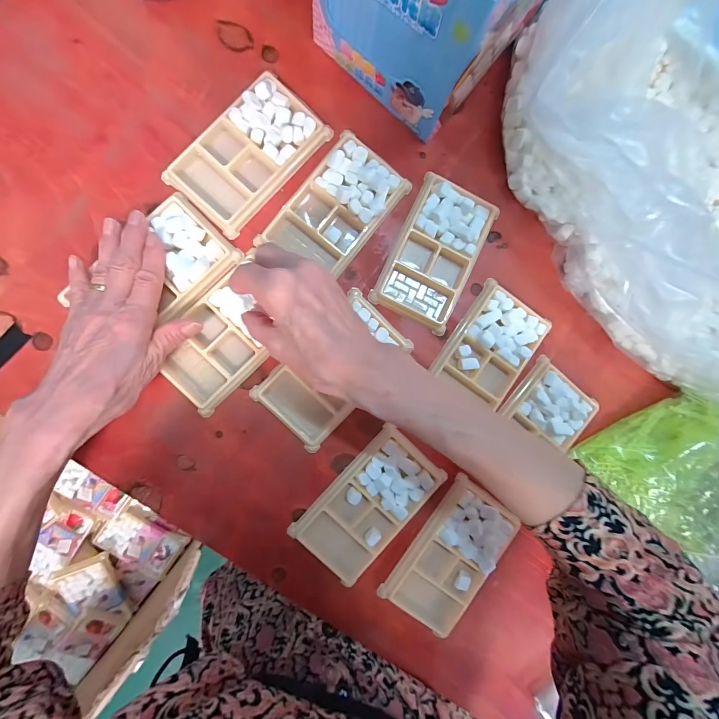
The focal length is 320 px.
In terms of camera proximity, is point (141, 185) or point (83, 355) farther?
point (141, 185)

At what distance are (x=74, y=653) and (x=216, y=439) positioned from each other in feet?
1.89

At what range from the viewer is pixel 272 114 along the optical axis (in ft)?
0.96

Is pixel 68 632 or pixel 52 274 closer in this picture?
pixel 52 274

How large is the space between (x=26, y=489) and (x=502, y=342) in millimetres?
387

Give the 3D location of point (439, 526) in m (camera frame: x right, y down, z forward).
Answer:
(0.075, 0.158, 0.308)

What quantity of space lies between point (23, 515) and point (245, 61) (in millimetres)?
409

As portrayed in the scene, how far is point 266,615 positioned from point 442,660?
7.01 inches

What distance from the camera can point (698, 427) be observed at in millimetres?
305

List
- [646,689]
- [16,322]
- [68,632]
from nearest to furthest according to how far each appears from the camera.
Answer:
[646,689], [16,322], [68,632]

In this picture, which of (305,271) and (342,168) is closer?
(305,271)

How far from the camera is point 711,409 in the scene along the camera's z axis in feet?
1.04

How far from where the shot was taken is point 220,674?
0.812 feet

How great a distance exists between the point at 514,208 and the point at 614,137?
0.355ft

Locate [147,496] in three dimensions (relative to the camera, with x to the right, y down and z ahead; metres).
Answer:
(-0.186, 0.120, 0.285)

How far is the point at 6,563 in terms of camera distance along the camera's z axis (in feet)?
0.74

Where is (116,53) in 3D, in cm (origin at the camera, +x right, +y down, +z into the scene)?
(-21.3, -26.9, 28.6)

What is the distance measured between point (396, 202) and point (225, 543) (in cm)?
35.1

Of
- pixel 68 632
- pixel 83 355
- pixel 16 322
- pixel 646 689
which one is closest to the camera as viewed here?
pixel 646 689

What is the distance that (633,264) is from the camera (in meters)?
0.27

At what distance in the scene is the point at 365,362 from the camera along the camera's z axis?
203 millimetres

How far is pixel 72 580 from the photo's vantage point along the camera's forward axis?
52.1 cm

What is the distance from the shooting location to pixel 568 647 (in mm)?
208
